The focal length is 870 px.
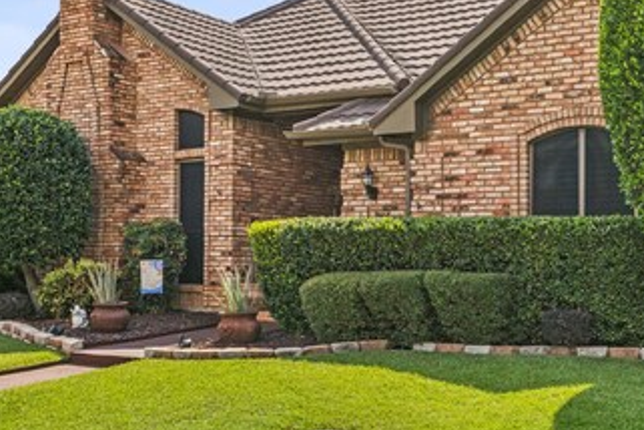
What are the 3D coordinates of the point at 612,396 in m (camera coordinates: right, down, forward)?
(2.41, 1.50, 7.12)

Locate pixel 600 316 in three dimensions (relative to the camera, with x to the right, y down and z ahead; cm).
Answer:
(316, 115, 976)

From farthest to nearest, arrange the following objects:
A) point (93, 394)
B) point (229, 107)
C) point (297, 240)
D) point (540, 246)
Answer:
point (229, 107)
point (297, 240)
point (540, 246)
point (93, 394)

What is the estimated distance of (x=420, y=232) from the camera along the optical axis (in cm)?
1117

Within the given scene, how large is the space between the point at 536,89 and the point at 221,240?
251 inches

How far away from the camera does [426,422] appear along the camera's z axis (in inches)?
261

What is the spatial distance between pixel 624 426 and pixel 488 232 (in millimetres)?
4584

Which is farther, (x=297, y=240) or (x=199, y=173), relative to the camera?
(x=199, y=173)

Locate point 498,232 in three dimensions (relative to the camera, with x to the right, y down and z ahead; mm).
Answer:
(2147, 208, 10514)

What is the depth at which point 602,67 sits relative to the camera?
30.0ft

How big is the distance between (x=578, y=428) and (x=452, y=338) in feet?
13.7

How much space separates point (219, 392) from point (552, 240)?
14.3 ft

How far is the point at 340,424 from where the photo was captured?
22.2 ft

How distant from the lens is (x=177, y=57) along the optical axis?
645 inches

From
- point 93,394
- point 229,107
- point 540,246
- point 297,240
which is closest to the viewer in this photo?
point 93,394

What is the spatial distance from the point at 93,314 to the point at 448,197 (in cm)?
573

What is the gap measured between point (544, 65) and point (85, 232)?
916cm

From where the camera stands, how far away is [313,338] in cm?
1175

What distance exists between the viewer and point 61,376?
1033 cm

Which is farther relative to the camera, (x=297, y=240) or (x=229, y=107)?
(x=229, y=107)

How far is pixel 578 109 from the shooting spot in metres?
11.7

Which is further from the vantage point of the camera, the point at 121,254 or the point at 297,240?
the point at 121,254

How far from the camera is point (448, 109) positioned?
12.6m
